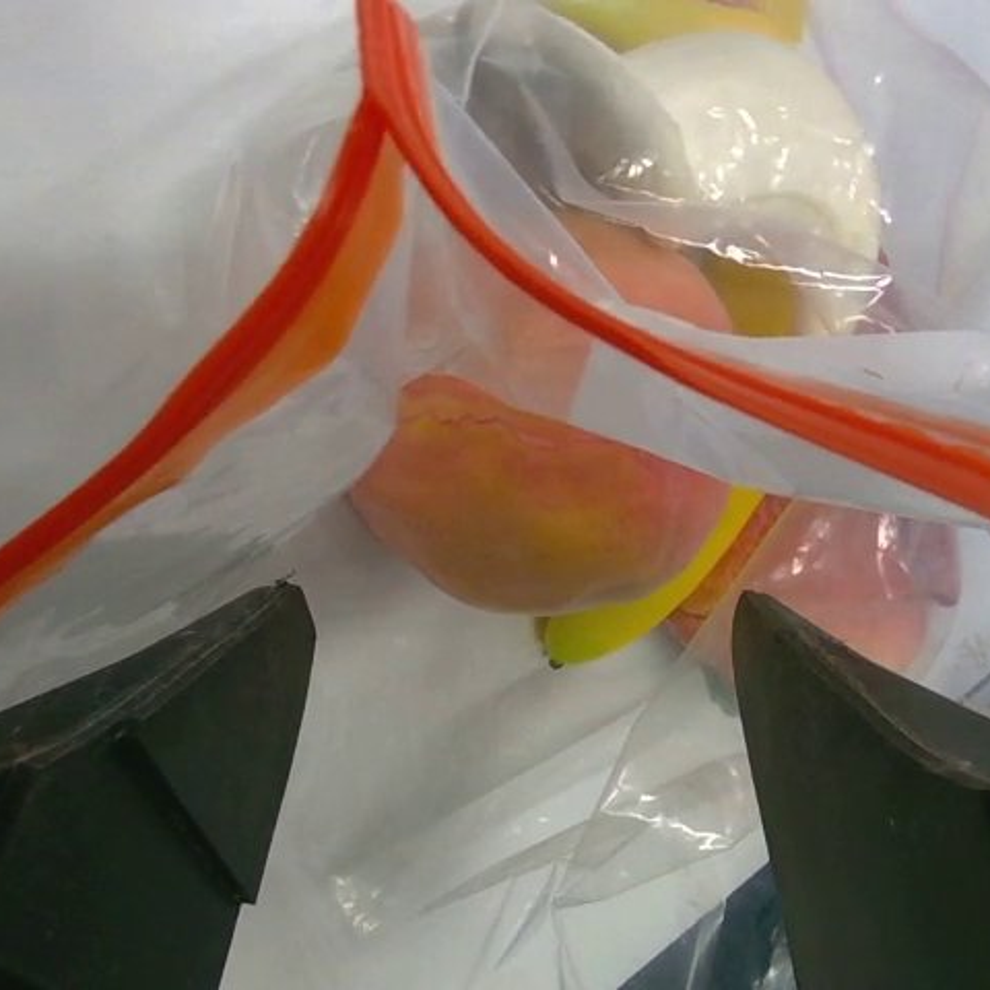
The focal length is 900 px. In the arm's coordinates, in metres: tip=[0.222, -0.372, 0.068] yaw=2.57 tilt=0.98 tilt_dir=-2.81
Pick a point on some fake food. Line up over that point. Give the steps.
Fake food: pixel (526, 506)
Going straight down, the gripper lands at: (343, 546)
Error right in the picture ~ 0.010 m
Error up in the picture ~ 0.014 m
Picture right, in the arm's axes = (cos(yaw), sin(yaw)) = (cos(2.57), sin(2.57)) = (-0.841, 0.541)
Picture up, in the arm's axes = (-sin(yaw), cos(yaw)) = (-0.541, -0.841)
Move = error right * picture right + error up * picture up = 0.010 * (-0.841, 0.541) + 0.014 * (-0.541, -0.841) = (-0.016, -0.006) m
Goal = tip + move = (0.222, -0.372) + (-0.016, -0.006) = (0.206, -0.378) m
Length of the move = sqrt((-0.016)**2 + (-0.006)**2) = 0.017 m
Lined up already (within 0.02 m)? 0.017 < 0.02, so yes
